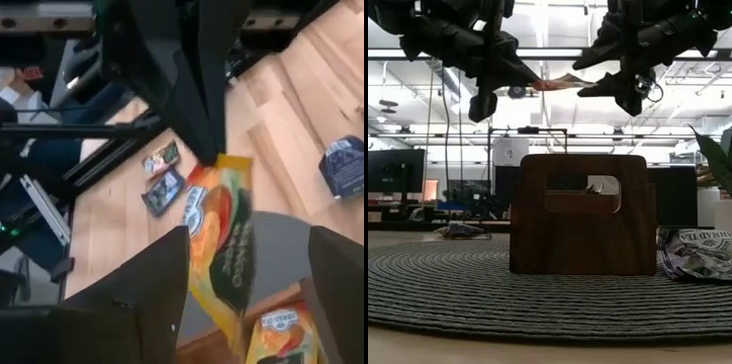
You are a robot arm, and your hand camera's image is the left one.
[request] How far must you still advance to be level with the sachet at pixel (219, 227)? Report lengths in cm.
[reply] 1.9 cm.
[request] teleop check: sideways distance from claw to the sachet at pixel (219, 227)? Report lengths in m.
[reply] Left by 0.011 m.
